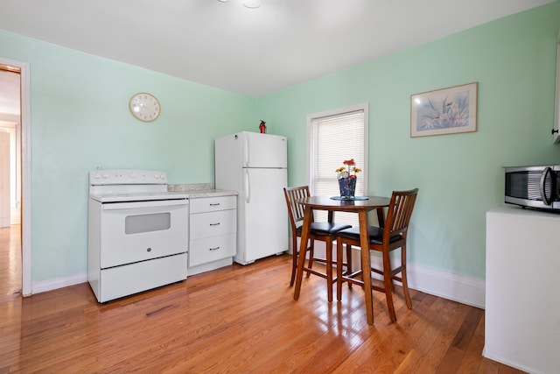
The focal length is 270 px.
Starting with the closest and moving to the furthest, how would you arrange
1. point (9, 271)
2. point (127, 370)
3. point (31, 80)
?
1. point (127, 370)
2. point (31, 80)
3. point (9, 271)

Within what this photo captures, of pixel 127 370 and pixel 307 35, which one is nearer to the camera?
pixel 127 370

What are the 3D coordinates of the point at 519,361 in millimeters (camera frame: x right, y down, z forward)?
(1360, 989, 1521)

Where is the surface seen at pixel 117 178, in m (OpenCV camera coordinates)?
(-1.73, -0.09, 2.85)

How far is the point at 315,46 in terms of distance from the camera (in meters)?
2.62

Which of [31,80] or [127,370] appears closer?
[127,370]

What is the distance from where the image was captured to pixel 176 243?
8.98ft

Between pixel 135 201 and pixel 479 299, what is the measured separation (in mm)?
3103

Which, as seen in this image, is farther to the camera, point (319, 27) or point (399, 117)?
point (399, 117)

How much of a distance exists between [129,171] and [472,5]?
3430 mm

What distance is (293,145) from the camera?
3760 mm

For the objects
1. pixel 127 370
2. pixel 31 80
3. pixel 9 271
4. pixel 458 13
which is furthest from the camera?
pixel 9 271

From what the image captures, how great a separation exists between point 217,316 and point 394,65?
2892 millimetres

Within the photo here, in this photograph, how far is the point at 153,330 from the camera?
6.29 feet

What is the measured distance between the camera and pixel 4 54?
235 centimetres

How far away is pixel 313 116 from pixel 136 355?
9.82 ft

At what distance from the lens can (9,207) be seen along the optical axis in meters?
5.48

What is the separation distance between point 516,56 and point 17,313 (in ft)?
14.6

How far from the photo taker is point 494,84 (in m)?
2.19

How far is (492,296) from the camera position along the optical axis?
1613 millimetres

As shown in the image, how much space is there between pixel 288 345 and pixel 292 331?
162mm

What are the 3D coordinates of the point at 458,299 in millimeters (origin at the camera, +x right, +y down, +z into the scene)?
(1560, 981, 2346)

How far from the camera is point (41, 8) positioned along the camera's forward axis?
6.63 ft
